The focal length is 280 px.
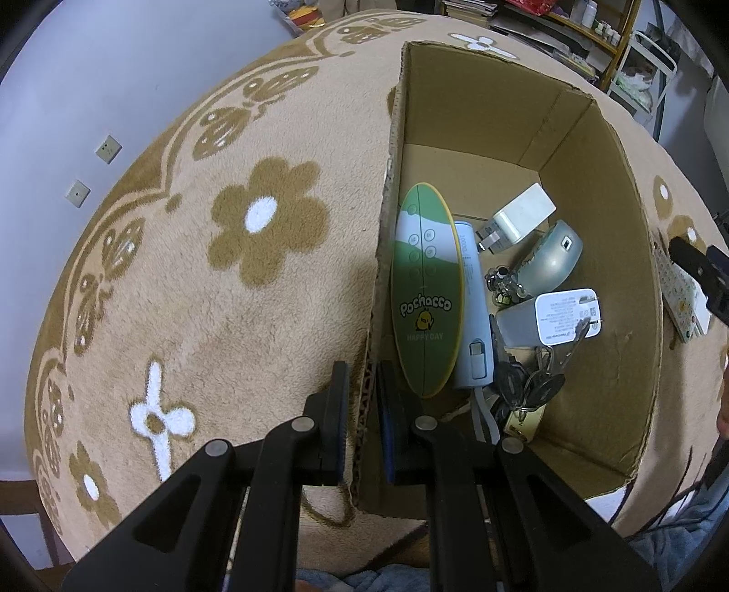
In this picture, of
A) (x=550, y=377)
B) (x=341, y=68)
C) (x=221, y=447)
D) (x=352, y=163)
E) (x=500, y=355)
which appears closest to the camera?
(x=221, y=447)

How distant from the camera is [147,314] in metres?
0.210

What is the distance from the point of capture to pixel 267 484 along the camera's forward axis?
2.14 inches

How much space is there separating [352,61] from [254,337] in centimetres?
35.3

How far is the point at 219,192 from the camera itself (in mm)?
234

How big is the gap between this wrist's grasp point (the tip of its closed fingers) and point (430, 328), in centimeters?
5.4

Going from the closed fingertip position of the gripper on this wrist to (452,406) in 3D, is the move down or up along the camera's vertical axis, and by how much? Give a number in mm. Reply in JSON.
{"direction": "down", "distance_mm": 38}

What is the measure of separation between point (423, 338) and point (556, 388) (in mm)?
91

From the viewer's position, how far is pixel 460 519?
44 mm

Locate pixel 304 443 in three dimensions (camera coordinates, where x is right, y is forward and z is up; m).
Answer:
(-0.016, 0.073, -0.043)

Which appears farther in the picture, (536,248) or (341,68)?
(341,68)

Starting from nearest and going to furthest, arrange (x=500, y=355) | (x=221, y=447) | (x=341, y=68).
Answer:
1. (x=221, y=447)
2. (x=500, y=355)
3. (x=341, y=68)

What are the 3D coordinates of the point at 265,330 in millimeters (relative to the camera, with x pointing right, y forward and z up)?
(-69, 197, -24)

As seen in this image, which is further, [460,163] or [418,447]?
[460,163]

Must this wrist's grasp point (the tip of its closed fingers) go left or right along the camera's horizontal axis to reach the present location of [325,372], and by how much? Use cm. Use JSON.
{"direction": "left", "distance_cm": 2.3}

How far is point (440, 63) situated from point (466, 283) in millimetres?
149

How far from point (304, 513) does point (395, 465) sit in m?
0.163

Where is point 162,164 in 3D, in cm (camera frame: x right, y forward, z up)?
(-26.0, 27.2, 17.6)

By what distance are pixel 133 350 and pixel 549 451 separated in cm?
36.0

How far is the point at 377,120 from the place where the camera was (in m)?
0.236

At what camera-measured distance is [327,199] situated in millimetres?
218

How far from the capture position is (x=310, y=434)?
0.076 m

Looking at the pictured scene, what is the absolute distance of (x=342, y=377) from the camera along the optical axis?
0.104 m

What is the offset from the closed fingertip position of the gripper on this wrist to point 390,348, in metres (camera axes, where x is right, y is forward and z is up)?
(0.019, 0.047, 0.002)

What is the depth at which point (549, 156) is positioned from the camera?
185 millimetres

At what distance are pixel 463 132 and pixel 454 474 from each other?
234 millimetres

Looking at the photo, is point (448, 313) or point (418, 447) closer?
point (418, 447)
